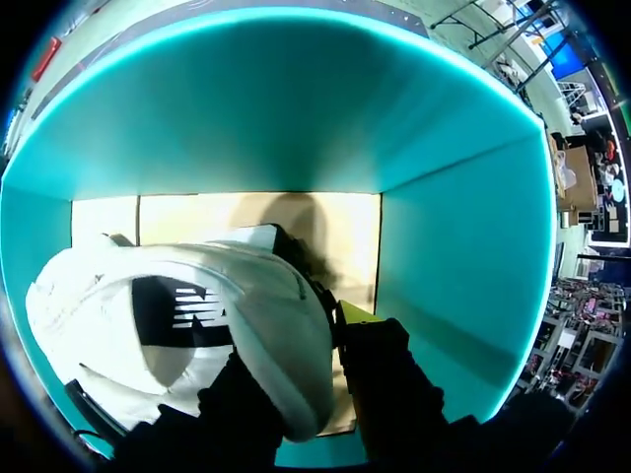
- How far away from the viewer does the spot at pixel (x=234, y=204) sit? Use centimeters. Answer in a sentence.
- From the viewpoint of this photo, the spot at pixel (x=234, y=204) is 14.5 cm away.
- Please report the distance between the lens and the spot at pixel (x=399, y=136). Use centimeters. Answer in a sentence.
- In camera coordinates, the spot at pixel (x=399, y=136) has a depth of 6.0 cm.
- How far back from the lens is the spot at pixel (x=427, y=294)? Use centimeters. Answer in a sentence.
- Seen from the camera, the spot at pixel (x=427, y=294) lies at a depth of 9.8 cm.
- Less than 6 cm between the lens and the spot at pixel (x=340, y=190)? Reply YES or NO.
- NO
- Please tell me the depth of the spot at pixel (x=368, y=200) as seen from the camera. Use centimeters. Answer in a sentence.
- In this image, the depth of the spot at pixel (x=368, y=200) is roughly 15.9 cm.
